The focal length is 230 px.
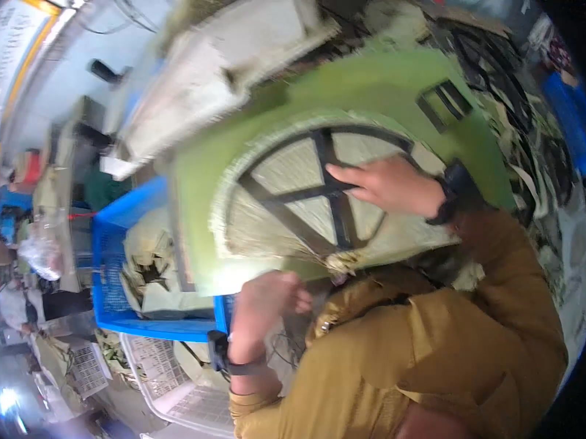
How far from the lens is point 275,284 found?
27.4 cm

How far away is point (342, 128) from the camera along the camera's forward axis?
37.2cm

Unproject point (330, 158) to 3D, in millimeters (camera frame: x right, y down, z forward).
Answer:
(65, -103, 370)

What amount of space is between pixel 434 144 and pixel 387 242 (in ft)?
0.682

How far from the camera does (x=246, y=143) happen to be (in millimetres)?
411

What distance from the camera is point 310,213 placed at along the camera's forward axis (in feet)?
1.200

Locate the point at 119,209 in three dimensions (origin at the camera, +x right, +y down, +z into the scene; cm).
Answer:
(-89.6, -4.8, 90.8)

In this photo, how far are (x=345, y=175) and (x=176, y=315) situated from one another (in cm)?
89.5

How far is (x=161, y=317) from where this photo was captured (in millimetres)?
817

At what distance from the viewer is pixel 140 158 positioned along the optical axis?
36.3 centimetres

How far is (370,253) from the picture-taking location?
1.122ft

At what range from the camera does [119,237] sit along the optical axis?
96.1 centimetres

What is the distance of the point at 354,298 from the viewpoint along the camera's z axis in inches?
15.47

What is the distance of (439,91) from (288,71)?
327mm

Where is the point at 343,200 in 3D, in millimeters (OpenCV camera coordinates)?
(81, -30, 355)
